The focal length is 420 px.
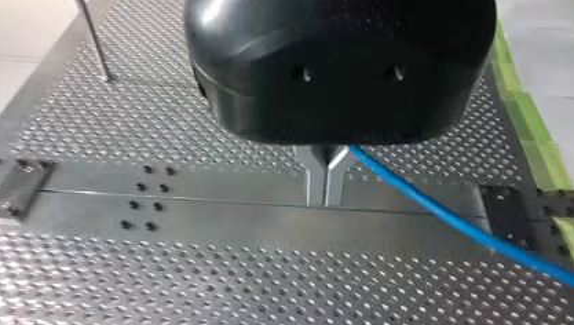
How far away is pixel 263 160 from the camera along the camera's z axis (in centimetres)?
59.0

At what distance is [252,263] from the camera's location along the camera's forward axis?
1.574 feet

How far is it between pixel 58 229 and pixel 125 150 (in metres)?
0.141

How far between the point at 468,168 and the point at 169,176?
16.28 inches

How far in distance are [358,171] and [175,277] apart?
27.6 cm

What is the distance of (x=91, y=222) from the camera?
1.688 ft

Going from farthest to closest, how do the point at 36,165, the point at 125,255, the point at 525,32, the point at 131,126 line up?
the point at 525,32 → the point at 131,126 → the point at 36,165 → the point at 125,255

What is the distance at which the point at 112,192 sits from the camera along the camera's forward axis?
1.796 ft

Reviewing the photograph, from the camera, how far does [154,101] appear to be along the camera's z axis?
26.49 inches

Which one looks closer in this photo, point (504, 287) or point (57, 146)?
point (504, 287)

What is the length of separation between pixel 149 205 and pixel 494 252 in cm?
42.8

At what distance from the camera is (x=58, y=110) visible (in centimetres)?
65.3

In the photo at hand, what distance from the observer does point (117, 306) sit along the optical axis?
1.455 feet

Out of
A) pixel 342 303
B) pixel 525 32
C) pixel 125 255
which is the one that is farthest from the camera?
pixel 525 32

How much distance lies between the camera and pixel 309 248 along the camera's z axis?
1.623ft

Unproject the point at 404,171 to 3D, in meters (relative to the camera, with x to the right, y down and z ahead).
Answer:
(0.163, 0.013, 0.580)

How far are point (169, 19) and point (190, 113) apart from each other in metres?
0.286

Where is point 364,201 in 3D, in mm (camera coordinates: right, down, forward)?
(101, 51, 544)

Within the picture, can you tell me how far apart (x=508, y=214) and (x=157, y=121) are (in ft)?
1.664

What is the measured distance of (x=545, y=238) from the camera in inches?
20.07

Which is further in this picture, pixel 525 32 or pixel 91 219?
pixel 525 32

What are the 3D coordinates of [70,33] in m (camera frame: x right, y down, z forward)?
(-0.403, -0.240, 0.798)

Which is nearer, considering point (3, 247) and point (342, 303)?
point (342, 303)
